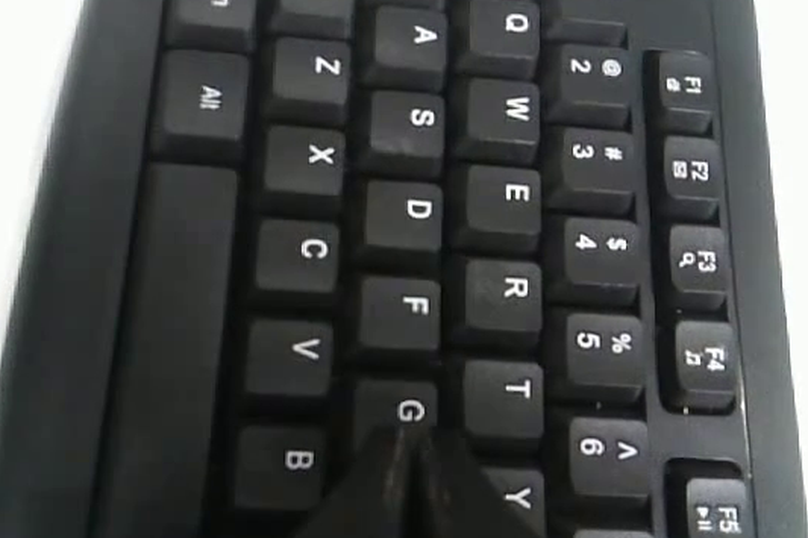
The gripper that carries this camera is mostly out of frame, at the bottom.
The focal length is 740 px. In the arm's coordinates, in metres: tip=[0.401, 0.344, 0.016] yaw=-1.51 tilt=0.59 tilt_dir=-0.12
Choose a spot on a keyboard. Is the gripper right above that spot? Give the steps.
Keyboard: at (346, 208)
Where the gripper would land: (407, 517)
Offset right in the image ≈ -0.013 m
Offset up in the image ≈ 0.057 m
Image right, in the arm's axes = (cos(yaw), sin(yaw)) = (cos(-1.51), sin(-1.51)) = (0.061, -0.998)
Image up, in the arm's axes = (-sin(yaw), cos(yaw)) = (0.998, 0.061)
Move = offset right · image right + offset up · image up = -0.013 · (0.061, -0.998) + 0.057 · (0.998, 0.061) = (0.056, 0.016) m
Goal = tip + move = (0.401, 0.344) + (0.056, 0.016) = (0.457, 0.360) m
Distance to move = √(0.056² + 0.016²) = 0.058 m
Lined up (within 0.02 m)? 0.058 ≥ 0.02, so no
